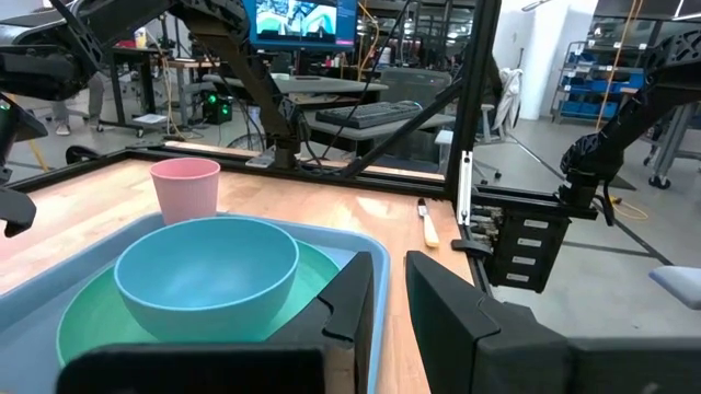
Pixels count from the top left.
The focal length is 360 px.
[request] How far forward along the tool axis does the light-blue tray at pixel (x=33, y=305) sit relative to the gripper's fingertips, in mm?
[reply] 193 millimetres
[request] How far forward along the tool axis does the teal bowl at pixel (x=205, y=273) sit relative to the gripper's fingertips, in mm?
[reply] 218 millimetres
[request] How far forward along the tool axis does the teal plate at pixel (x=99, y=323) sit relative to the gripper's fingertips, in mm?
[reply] 160 millimetres
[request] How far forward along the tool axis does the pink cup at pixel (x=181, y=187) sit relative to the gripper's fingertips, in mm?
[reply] 306 millimetres
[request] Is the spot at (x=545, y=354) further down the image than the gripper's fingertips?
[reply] yes
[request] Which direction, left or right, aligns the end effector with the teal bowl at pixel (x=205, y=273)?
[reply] left
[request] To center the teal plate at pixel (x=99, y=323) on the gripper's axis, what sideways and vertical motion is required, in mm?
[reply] 238 millimetres left, 155 millimetres down
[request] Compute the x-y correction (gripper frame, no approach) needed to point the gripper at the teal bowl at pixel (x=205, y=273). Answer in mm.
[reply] 162 millimetres left, 137 millimetres down
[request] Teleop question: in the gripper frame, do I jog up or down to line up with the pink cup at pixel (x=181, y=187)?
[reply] down
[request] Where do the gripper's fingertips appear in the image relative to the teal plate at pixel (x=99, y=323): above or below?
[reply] above
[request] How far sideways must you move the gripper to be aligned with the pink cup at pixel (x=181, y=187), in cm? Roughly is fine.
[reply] 22 centimetres left
